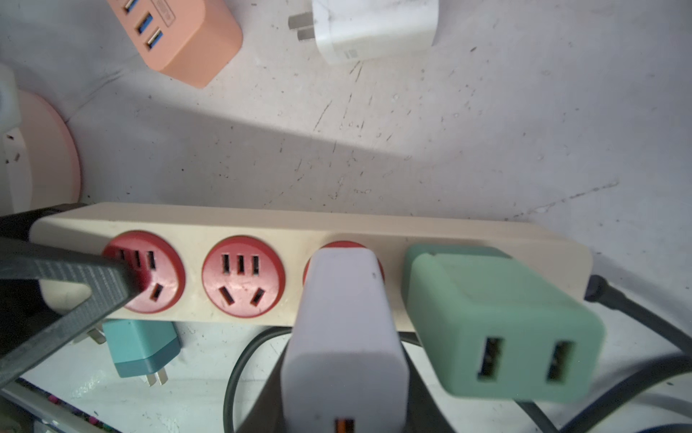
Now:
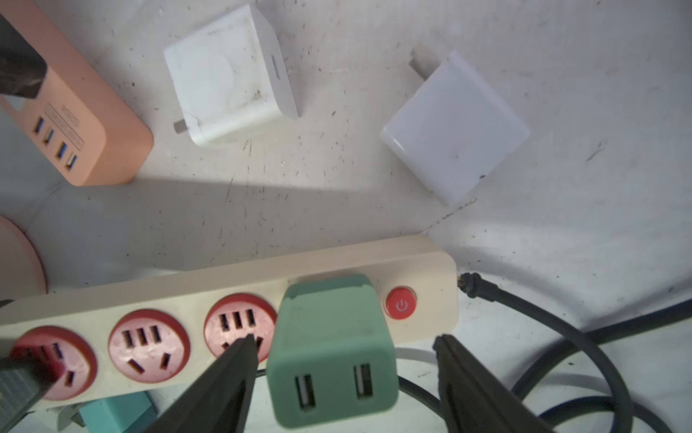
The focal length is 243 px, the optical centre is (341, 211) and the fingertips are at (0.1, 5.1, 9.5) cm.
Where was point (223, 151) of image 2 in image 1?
[327, 69]
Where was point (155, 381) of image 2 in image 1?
[241, 316]
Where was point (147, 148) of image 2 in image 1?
[233, 49]
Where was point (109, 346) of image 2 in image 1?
[203, 268]
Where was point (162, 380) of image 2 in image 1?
[248, 316]
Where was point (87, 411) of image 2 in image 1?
[110, 328]
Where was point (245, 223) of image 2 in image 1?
[330, 159]
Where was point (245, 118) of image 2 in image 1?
[391, 22]
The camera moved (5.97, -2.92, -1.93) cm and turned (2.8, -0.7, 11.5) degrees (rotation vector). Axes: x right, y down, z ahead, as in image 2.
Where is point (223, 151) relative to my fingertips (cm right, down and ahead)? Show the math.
Same point in image 1: (327, 69)
Lens distortion: small
Corrected for the turn = (327, 69) rotated by (-2.8, 0.7, -11.5) degrees = (304, 90)
Parallax in x = 304 − 223 = 81 px
Pixels from centre = 304 − 341 = -37 px
Depth = (focal length × move right − pixels from centre × move ahead) / parallax = (243 × 5.97 − (-37) × (-1.93)) / 81 = (1450.71 − 71.41) / 81 = 1379.3 / 81 = 17.0 cm
Right of the camera ≈ -8.3 cm
Down from the camera ≈ -4.0 cm
From the fingertips = (right, down, depth) − fingertips = (-8.3, -4.0, 17.0) − (0.1, 5.1, 9.5) = (-8.4, -9.1, 7.5) cm
If I closed now, would that point be between the fingertips? no
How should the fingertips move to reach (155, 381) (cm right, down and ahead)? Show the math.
Same point in image 1: (241, 316)
Lens distortion: small
Corrected for the turn = (241, 316) rotated by (-2.8, 0.7, -11.5) degrees = (267, 348)
Parallax in x = 267 − 155 = 112 px
Pixels from centre = 267 − 341 = -74 px
Depth = (focal length × move right − pixels from centre × move ahead) / parallax = (243 × 5.97 − (-74) × (-1.93)) / 112 = (1450.71 − 142.82) / 112 = 1307.89 / 112 = 11.7 cm
Right of the camera ≈ -9.0 cm
Down from the camera ≈ 7.7 cm
From the fingertips = (right, down, depth) − fingertips = (-9.0, 7.7, 11.7) − (0.1, 5.1, 9.5) = (-9.1, 2.6, 2.2) cm
If I closed now, would that point be between the fingertips? no
